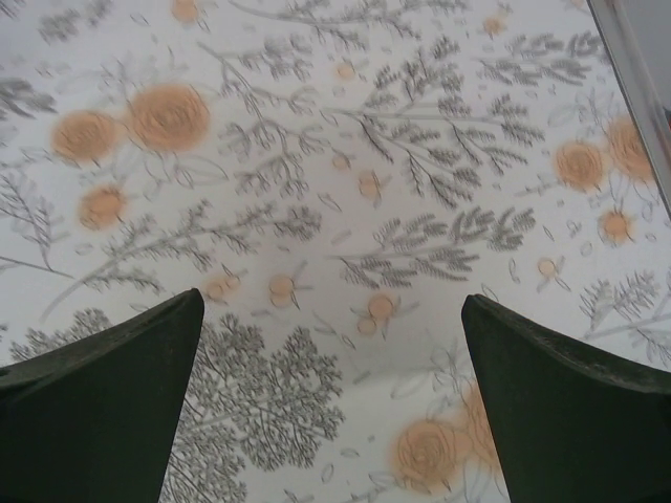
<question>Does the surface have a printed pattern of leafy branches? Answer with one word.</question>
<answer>Yes</answer>
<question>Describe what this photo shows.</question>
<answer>The camera looks down at a white surface printed with gray leafy sprigs and soft orange round flowers. Two dark gripper fingers come in from the lower left and lower right, with nothing held between them. A gray strip-like edge of some object runs along the upper right.</answer>
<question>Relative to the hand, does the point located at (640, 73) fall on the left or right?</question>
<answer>right</answer>
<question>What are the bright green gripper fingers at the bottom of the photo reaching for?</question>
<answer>The fingers are black, not green, and aren't reaching for anything visible.</answer>
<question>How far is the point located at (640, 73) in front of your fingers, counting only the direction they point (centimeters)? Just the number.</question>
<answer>17.2</answer>
